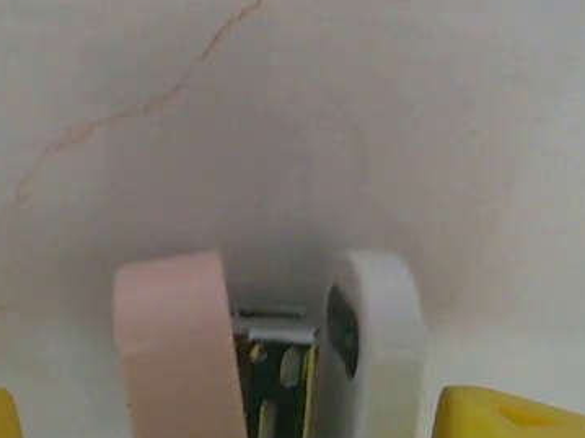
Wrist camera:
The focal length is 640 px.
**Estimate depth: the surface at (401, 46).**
10.4 centimetres

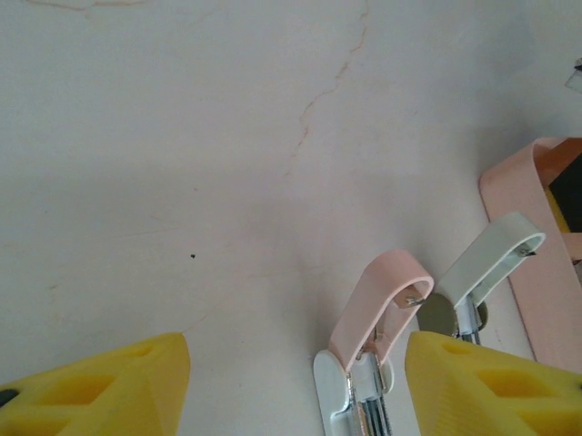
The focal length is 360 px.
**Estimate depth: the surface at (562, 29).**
40.5 centimetres

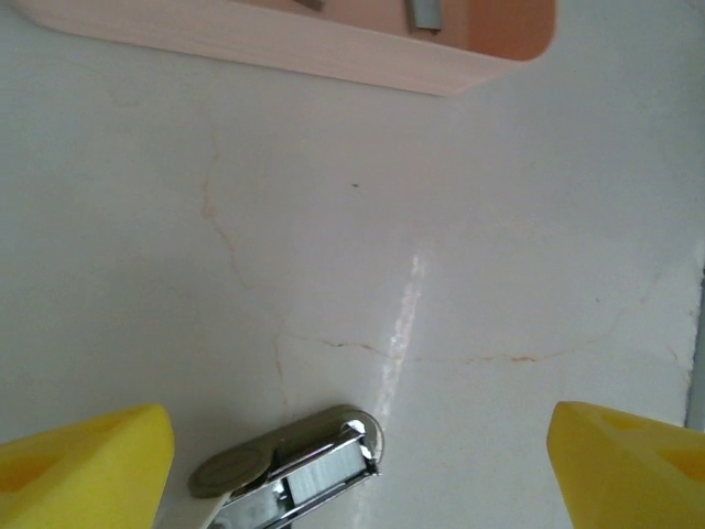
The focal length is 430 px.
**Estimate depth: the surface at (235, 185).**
15.0 centimetres

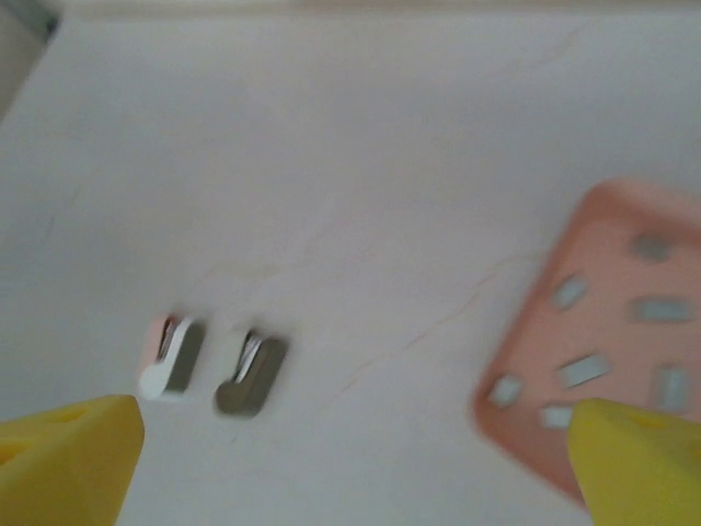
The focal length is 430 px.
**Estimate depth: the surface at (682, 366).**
25.5 centimetres

